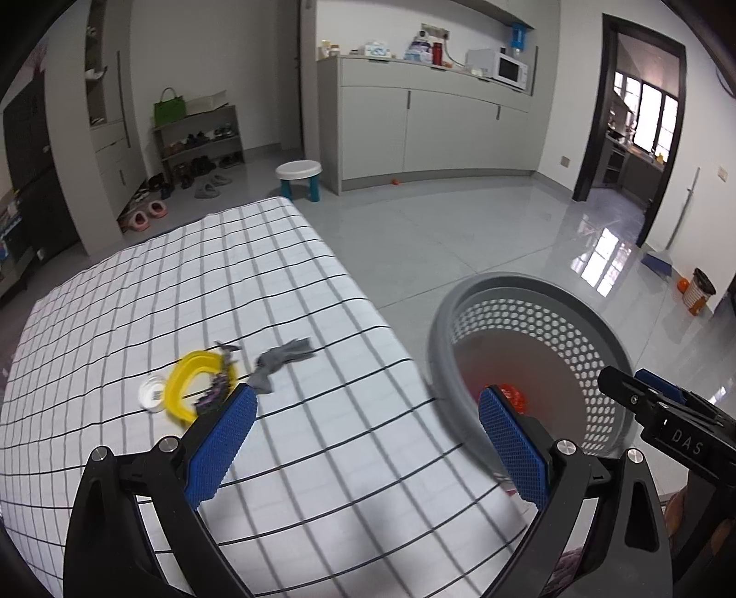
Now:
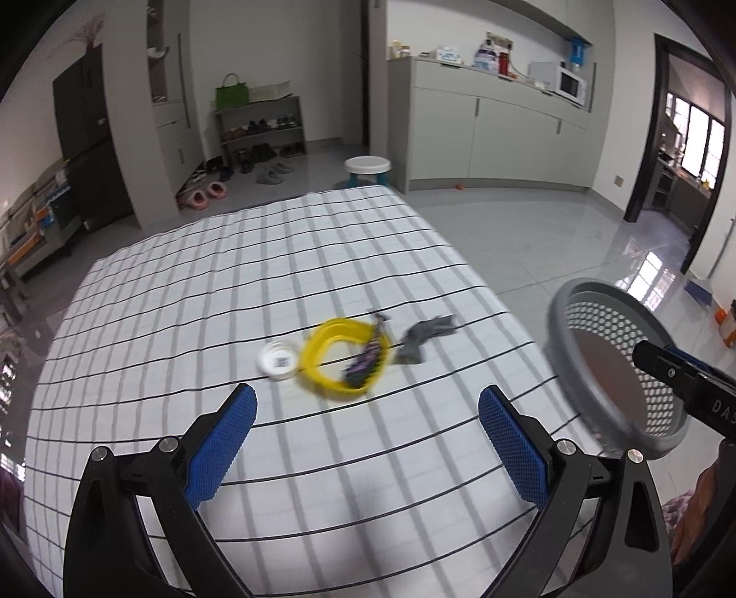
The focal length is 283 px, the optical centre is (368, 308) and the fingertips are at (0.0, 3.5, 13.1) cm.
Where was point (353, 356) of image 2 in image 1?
[207, 389]
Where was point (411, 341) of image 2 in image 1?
[261, 370]
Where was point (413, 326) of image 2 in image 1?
[263, 354]
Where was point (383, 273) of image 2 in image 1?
[253, 296]
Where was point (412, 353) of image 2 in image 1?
[261, 383]
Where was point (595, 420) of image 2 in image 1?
[478, 449]
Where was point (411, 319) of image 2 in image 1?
[269, 344]
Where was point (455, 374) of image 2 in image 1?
[305, 403]
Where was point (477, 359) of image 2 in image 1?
[333, 384]
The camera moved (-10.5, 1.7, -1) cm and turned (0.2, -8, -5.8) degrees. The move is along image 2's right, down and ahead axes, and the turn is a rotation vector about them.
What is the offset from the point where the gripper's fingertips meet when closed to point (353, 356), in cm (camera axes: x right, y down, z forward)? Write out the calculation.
Same point in image 1: (207, 389)
Lens distortion: too large to triangulate
Estimated depth: about 25.4 cm
Right of the camera = (x - centre x) * depth / focal length = (353 - 368) * 25.4 / 283 = -1.3 cm
Down from the camera = (y - centre y) * depth / focal length = (356 - 308) * 25.4 / 283 = 4.3 cm
From the fingertips = (right, down, depth) - fingertips = (-1.3, 4.3, 25.4) - (0.0, 3.5, 13.1) = (-1.3, 0.8, 12.3) cm
Would closing now pinch that exact spot? no
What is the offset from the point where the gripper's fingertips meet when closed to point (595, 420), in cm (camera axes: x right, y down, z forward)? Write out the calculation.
Same point in image 1: (478, 449)
Lens distortion: too large to triangulate
Estimated depth: about 17.6 cm
Right of the camera: about 20.3 cm
Down from the camera: about 10.0 cm
From the fingertips = (right, down, depth) - fingertips = (20.3, 10.0, 17.6) - (0.0, 3.5, 13.1) = (20.3, 6.5, 4.5) cm
Would closing now pinch that exact spot? no
